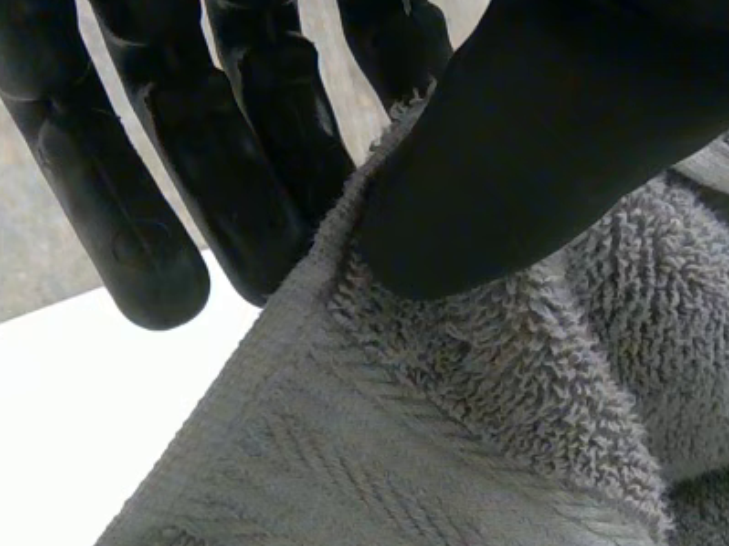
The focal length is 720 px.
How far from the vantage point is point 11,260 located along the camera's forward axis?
65.7 centimetres

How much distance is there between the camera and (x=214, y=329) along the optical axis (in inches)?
20.22

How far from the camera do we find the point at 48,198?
0.652 m

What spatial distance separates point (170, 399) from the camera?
16.91 inches

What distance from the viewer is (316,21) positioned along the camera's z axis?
2.266ft

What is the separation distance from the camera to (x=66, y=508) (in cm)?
34.0

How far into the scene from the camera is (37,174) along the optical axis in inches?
25.37

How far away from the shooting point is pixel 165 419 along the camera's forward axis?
409 millimetres

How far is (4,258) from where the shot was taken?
2.147 feet
